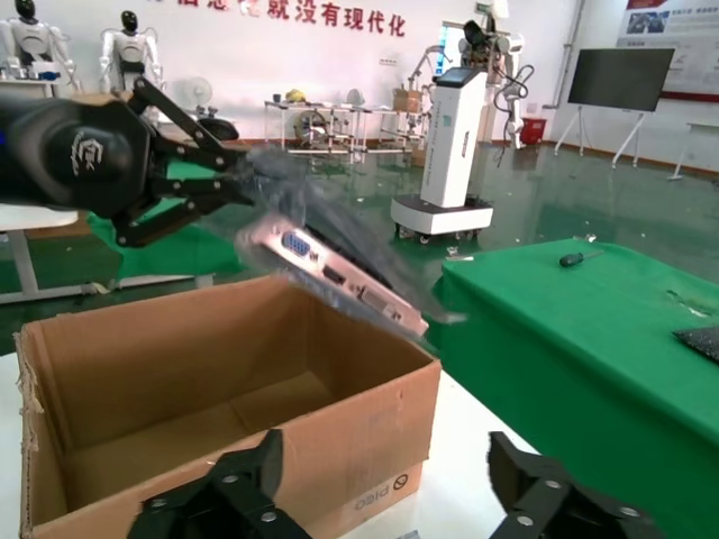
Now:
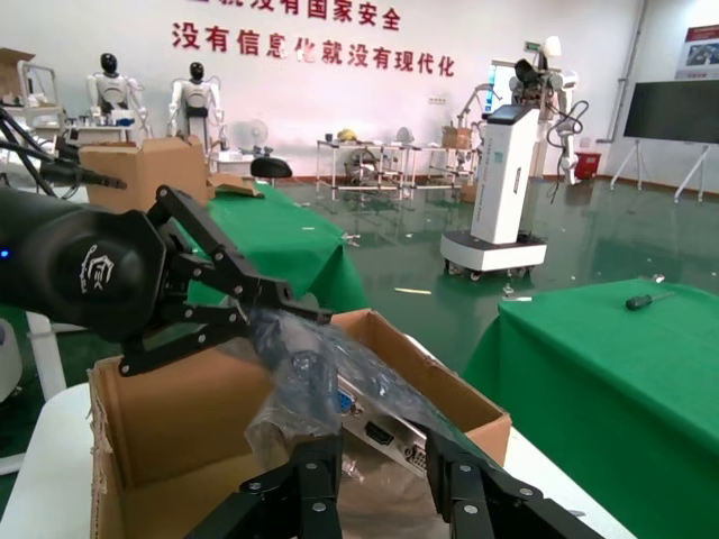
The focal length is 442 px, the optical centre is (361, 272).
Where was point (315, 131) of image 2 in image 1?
[262, 92]
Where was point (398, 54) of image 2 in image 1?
[347, 11]
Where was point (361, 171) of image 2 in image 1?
[311, 134]
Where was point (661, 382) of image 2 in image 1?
[586, 331]
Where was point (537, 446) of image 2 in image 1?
[477, 396]
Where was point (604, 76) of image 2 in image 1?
[551, 42]
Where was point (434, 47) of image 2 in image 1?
[384, 7]
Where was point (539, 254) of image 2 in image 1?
[486, 217]
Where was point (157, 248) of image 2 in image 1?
moved
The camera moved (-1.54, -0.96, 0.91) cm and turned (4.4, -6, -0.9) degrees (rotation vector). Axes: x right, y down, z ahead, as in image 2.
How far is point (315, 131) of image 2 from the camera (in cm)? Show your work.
Same point in image 1: (262, 92)
Lens distortion: small
With the camera's turn undone = (262, 92) rotated by (-4.4, 6, 0.9) degrees = (314, 132)
Disparity in x = 314 − 315 = -1 px, too small to triangulate
Depth by eye ≈ 553.7 cm
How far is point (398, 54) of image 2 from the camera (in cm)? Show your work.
Same point in image 1: (347, 11)
Lens distortion: small
With the camera's turn undone = (347, 11) rotated by (-4.4, 6, 0.9) degrees = (397, 54)
Disparity in x = 397 − 398 = -1 px, too small to triangulate
Depth by eye ≈ 558.0 cm
